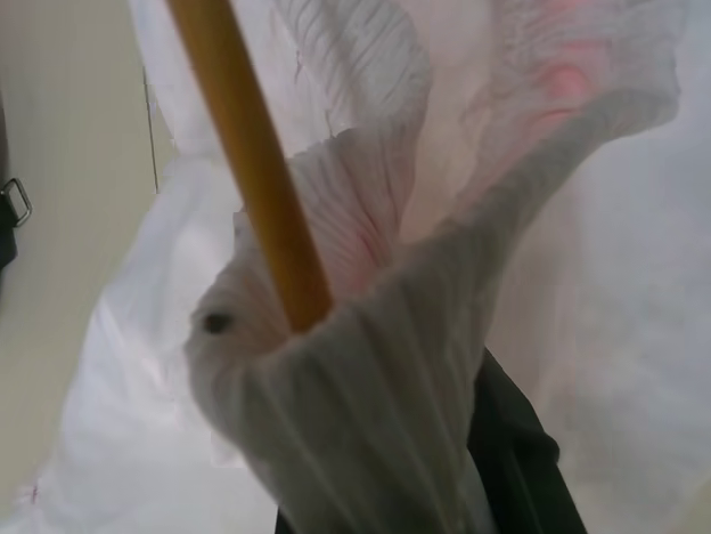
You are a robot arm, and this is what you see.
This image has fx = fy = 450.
Prompt: what depth is pixel 131,306 at
No need to be exact.
Response: 8 in.

Prompt: what depth is pixel 577,524 at
No need to be exact.
Response: 2 in.

Prompt: what depth is pixel 653,367 at
No need to be exact.
Response: 6 in.

Prompt: How far back from the lens is pixel 132,128? No need to be exact.
Response: 11 in.

Prompt: Could you work out the distance between the waistband at pixel 368,427 and pixel 653,367? No need to be exact.
Response: 5 in.

